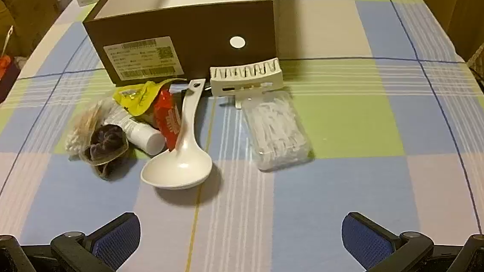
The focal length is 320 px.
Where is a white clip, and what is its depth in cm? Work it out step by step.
Position in the image: (245, 78)
Endpoints: (211, 89), (283, 79)
Apparent size = √((283 − 211)² + (89 − 79)²) = 73 px
True size ≈ 8.3 cm
Depth = focal length × true size ÷ apparent size = 320 × 8.3 ÷ 73 = 36.4 cm
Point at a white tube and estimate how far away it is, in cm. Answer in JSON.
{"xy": [142, 134], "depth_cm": 33.6}
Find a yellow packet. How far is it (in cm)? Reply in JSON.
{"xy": [136, 96], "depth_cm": 37.6}
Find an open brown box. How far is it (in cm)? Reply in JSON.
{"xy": [195, 43], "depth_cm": 36.7}
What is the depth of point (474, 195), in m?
0.269
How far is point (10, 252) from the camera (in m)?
0.066
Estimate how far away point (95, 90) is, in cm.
44.2
